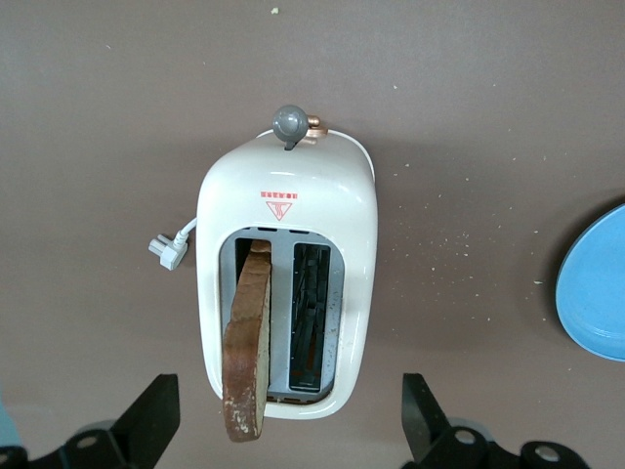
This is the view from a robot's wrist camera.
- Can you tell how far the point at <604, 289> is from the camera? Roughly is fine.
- 41 cm
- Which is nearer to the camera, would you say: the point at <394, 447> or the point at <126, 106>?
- the point at <126, 106>
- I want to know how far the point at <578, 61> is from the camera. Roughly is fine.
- 34 cm
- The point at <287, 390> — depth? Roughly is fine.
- 31 cm
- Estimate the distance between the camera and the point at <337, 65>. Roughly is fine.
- 36 cm
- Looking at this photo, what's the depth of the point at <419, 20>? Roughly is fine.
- 34 cm
